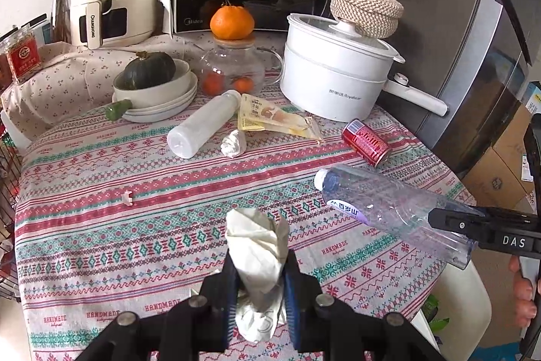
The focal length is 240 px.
<question>Can you tell how far the yellow snack packet is from the camera in centimetres? Just the number.</question>
<answer>36.8</answer>
<question>Looking at the picture, what's the actual width of the white tissue at pixel [232, 144] in centimetres? Just the number.</question>
<answer>3.6</answer>
<question>Depth-wise, the white plastic bottle at pixel [190, 136] or the can at pixel [357, 134]: which comes first?</question>
<answer>white plastic bottle</answer>
<question>Estimate the camera's range to the white tissue at pixel [232, 144]. (in centimetres) Just the number.</question>
<answer>33.2</answer>
